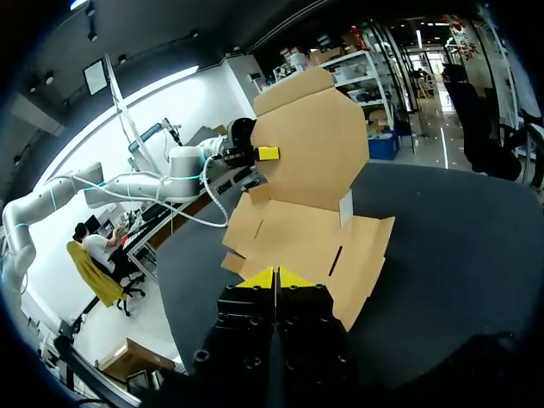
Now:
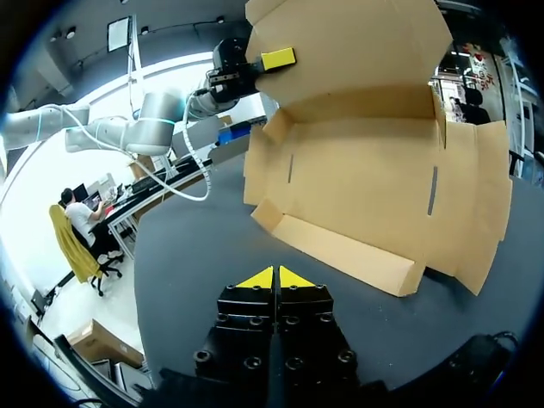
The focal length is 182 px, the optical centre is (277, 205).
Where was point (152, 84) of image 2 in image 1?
[141, 109]
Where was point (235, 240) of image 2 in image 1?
[226, 272]
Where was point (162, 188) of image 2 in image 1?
[170, 213]
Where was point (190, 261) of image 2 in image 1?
[200, 289]
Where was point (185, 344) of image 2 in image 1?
[201, 341]
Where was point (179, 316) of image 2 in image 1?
[197, 325]
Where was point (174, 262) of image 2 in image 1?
[189, 291]
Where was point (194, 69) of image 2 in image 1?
[179, 86]
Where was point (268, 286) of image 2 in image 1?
on the gripper
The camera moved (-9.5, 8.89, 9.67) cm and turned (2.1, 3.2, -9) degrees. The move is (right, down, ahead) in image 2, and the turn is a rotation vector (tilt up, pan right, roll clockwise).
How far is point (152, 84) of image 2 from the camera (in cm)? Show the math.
In image 1: (141, 109)
Lens distortion: too large to triangulate
Depth ≈ 204.8 cm
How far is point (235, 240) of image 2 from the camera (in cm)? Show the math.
In image 1: (226, 272)
Lens distortion: too large to triangulate
Depth ≈ 26.5 cm
